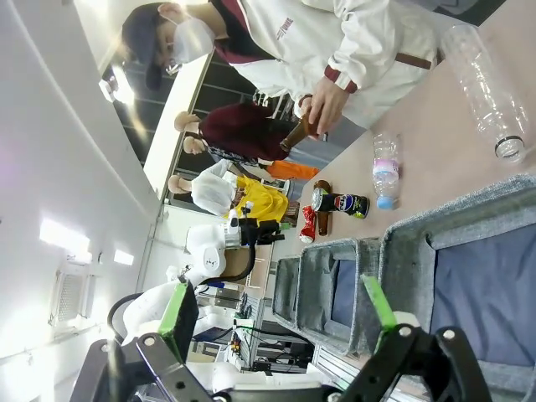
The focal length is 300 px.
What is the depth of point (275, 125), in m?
2.143
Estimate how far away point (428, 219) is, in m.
0.374
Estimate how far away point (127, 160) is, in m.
3.621
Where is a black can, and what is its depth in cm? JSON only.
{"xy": [353, 204], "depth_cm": 68.9}
